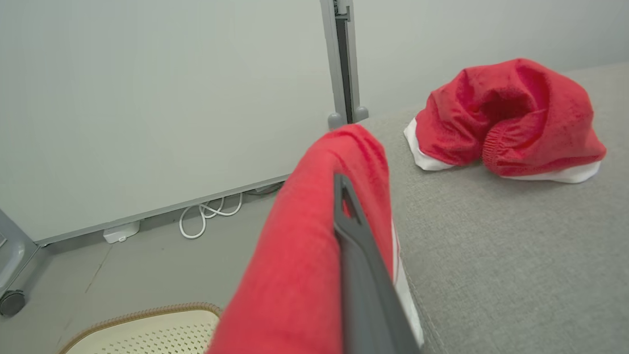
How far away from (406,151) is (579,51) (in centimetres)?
89.6

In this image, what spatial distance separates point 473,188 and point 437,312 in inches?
5.28

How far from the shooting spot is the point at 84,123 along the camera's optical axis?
666 millimetres

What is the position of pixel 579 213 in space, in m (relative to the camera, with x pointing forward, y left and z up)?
(0.225, -0.233, -0.033)

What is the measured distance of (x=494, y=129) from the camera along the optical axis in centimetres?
25.4

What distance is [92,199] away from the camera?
78.1 centimetres

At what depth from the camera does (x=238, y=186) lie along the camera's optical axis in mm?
851

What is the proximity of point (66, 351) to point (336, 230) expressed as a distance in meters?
0.595

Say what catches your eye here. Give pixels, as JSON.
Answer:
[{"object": "red cloth", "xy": [305, 261]}, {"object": "caster", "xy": [9, 303]}]

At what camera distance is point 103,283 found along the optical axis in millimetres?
749

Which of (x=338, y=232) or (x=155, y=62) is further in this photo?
(x=155, y=62)

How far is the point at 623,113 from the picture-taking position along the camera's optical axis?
1.041 feet

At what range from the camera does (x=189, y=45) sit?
618mm

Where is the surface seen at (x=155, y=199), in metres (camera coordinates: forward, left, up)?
(0.819, 0.457, -0.063)

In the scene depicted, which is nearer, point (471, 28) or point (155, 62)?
point (155, 62)

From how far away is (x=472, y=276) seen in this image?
0.706ft

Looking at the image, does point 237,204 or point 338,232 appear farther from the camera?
point 237,204

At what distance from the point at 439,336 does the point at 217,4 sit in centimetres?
68.8
